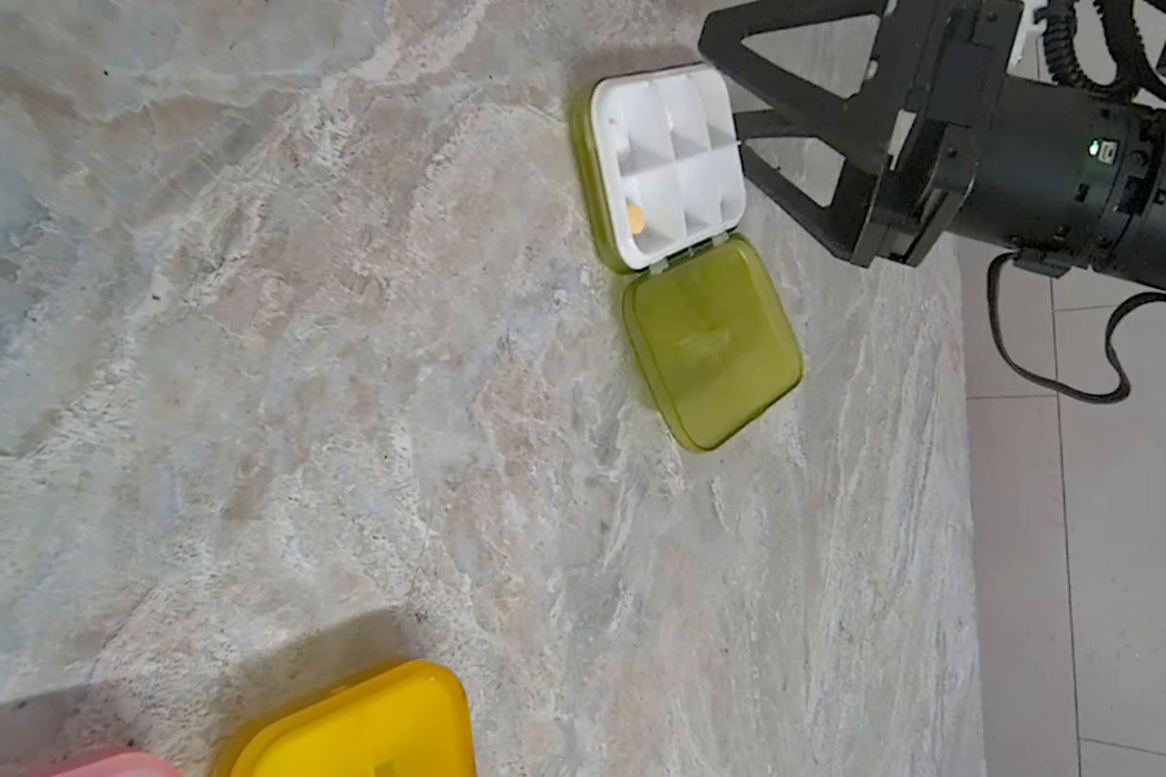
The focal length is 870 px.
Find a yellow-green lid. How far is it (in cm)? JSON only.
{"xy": [709, 330], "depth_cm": 35.8}
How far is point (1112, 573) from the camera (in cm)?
62.6
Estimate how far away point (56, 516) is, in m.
0.188
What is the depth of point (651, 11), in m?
0.365
